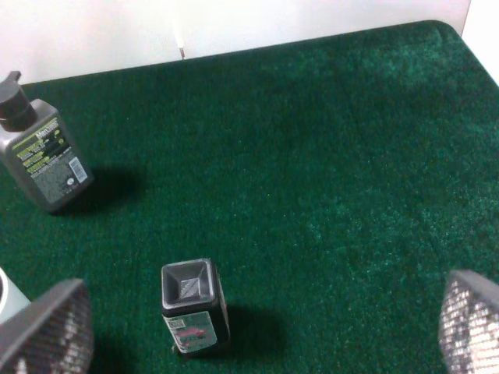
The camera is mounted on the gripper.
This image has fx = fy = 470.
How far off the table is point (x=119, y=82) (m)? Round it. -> About 0.00 m.
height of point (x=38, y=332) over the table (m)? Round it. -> About 0.29 m.
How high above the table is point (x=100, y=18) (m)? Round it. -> About 0.07 m.
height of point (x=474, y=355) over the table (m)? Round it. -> About 0.27 m.
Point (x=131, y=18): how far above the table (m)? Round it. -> About 0.06 m.
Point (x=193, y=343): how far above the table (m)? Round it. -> About 0.02 m.
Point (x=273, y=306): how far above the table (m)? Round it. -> About 0.00 m.
